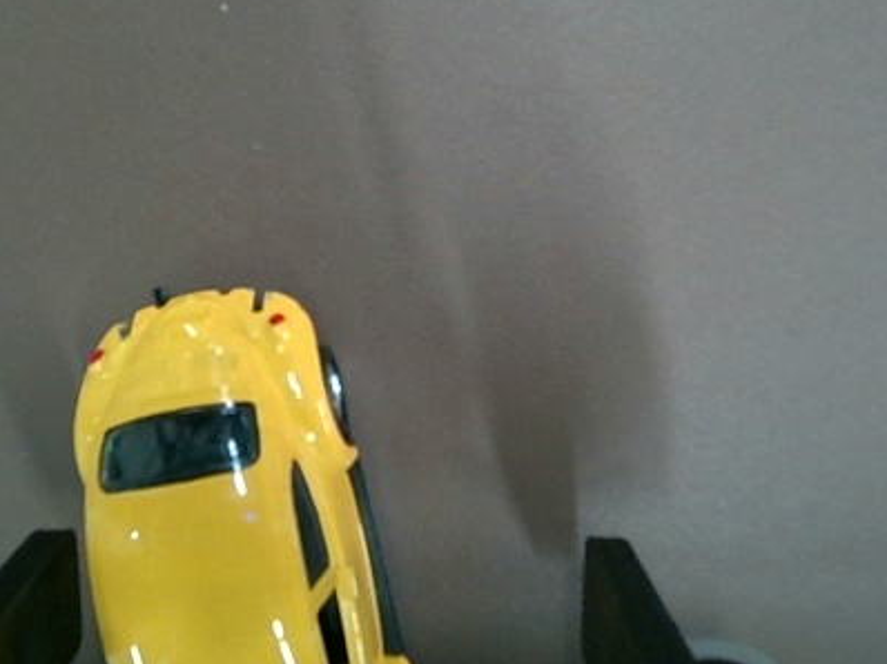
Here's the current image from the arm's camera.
Q: Compared with the jaws, is the car at (230, 540) on the left or the right?
A: Left.
Q: Tell me whether the car at (230, 540) is above or below the gripper axis in the wrist view, and how far.
A: 2.1 cm up.
